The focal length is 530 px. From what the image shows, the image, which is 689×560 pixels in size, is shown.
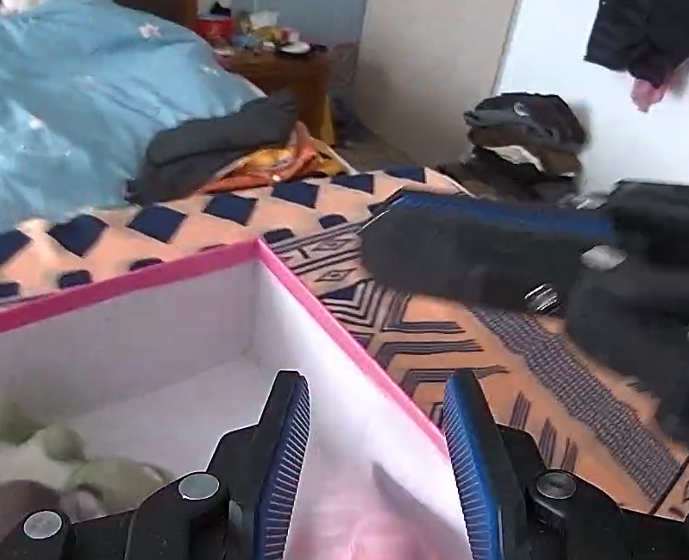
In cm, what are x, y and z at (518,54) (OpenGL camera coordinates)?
(58.3, 75.9, -161.3)

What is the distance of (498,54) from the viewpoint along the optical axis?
167.6 cm

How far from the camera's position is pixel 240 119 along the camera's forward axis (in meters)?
0.796

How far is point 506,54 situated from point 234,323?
1.661m

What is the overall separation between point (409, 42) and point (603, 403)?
194.9 centimetres

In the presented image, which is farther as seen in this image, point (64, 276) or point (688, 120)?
point (688, 120)

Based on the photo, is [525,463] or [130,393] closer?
[525,463]

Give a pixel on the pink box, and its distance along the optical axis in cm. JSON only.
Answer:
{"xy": [31, 325], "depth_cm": 24.3}

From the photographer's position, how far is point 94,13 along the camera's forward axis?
127.2cm

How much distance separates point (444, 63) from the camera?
1.896 metres

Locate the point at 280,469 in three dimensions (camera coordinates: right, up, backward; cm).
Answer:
(-1.2, -3.4, -8.9)

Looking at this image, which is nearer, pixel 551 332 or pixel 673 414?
pixel 673 414

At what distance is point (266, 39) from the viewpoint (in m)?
1.928

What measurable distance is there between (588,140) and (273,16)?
1310 mm

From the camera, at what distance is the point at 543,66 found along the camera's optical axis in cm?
154.6

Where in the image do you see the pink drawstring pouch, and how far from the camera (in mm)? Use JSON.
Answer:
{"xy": [367, 558], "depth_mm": 246}

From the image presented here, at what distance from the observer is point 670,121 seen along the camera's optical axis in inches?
48.53

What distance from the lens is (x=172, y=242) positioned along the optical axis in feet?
1.551

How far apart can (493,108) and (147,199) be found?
113.0cm
